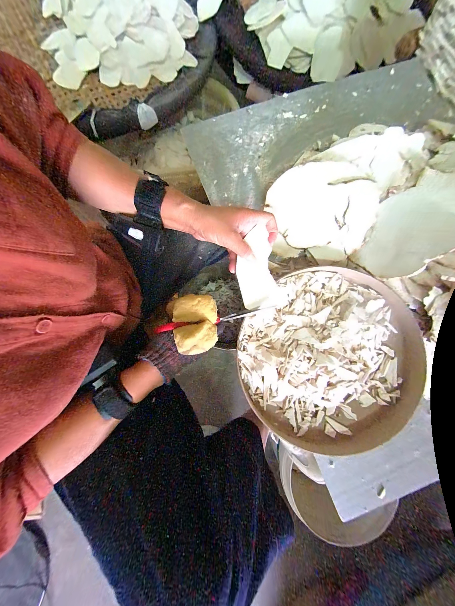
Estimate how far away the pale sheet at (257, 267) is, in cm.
31.5
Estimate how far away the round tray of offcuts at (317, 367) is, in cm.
34.9
